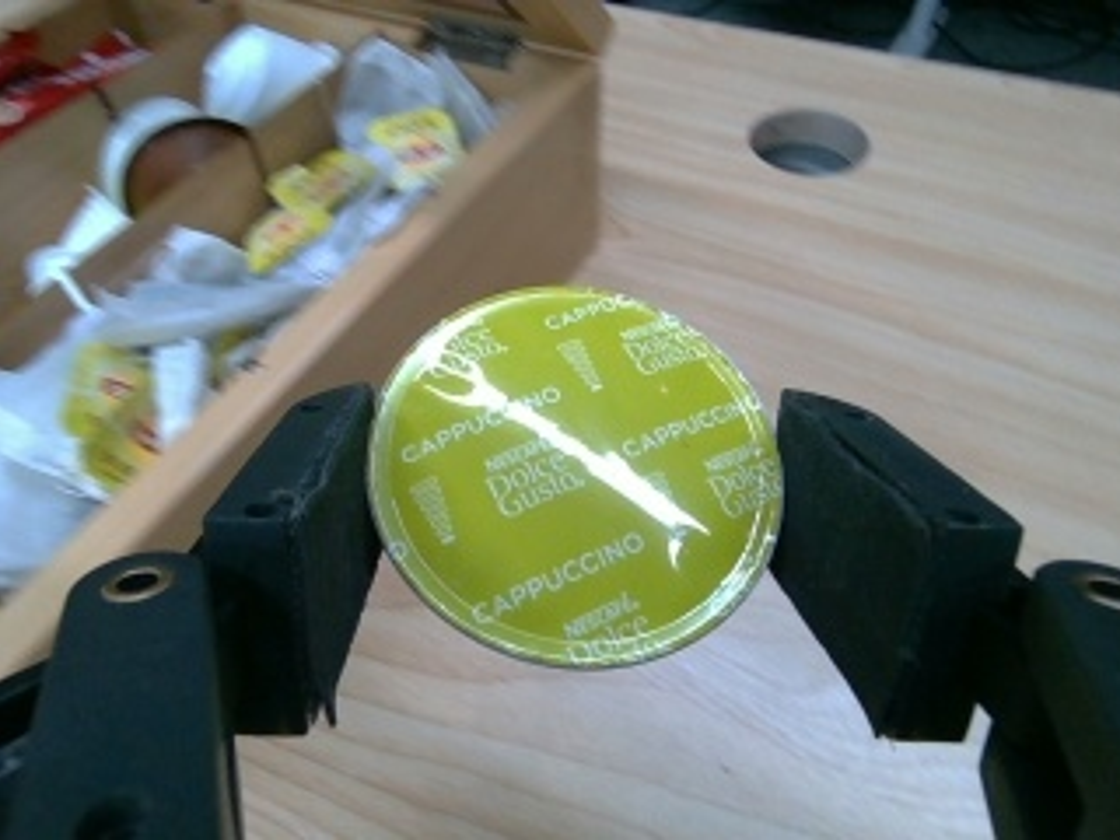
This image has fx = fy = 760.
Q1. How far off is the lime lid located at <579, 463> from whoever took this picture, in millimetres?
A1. 83

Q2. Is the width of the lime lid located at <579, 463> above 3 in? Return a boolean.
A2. False

